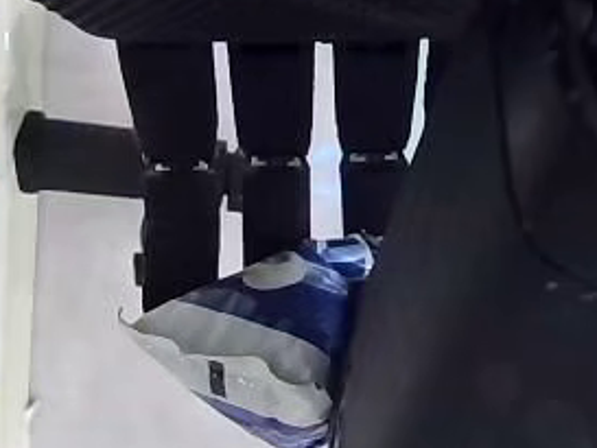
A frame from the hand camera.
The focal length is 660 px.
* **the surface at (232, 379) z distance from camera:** 107 millimetres
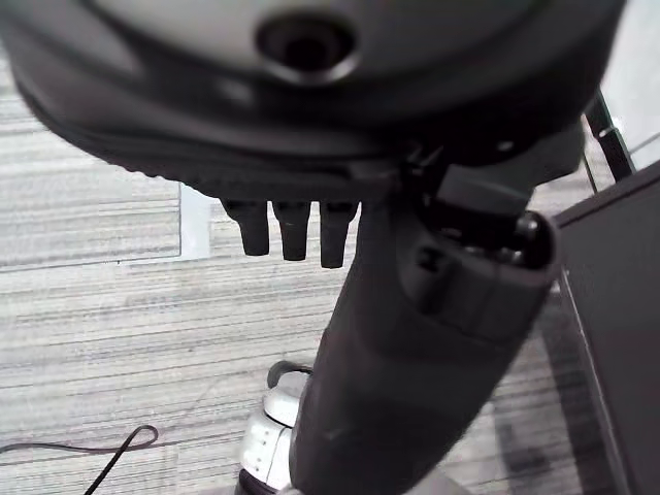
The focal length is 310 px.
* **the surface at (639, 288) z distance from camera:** 346 millimetres
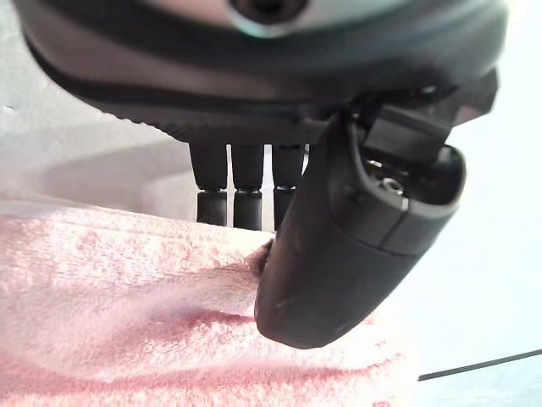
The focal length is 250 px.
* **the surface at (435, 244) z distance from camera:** 257 millimetres
